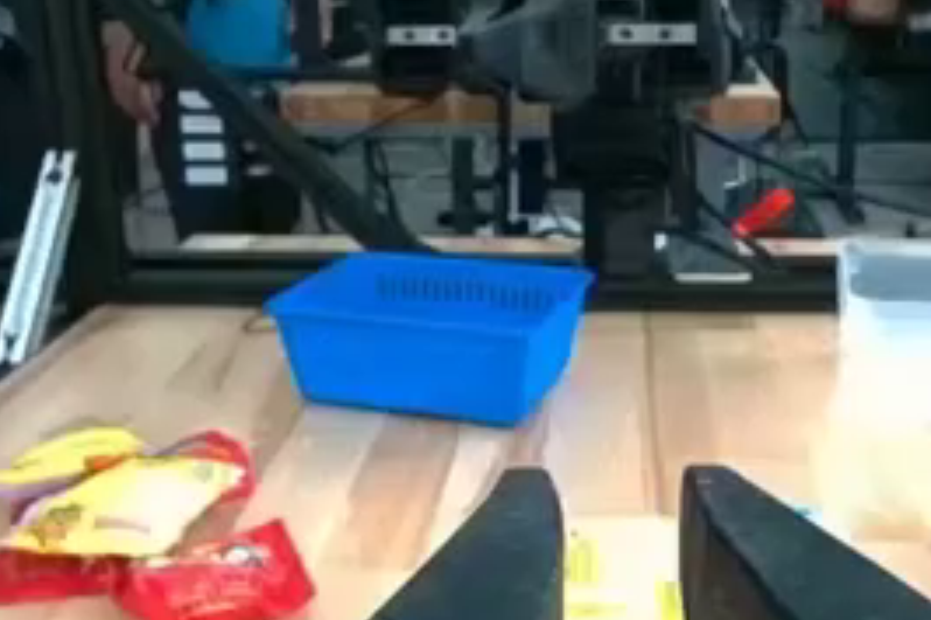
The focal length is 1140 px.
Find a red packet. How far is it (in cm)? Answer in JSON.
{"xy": [229, 586], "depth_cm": 42.3}
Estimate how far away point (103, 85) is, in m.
0.740
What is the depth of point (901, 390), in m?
0.586
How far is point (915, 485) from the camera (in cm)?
52.3
